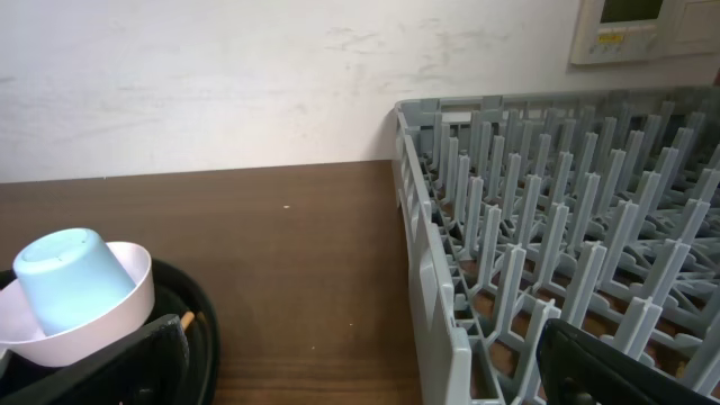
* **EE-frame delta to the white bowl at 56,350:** left by 21.7 centimeters, down by 13.5 centimeters, forward by 11.9 centimeters
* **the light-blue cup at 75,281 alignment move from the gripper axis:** left by 21.5 centimeters, down by 9.9 centimeters
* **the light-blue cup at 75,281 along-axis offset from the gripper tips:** 15.2 centimeters
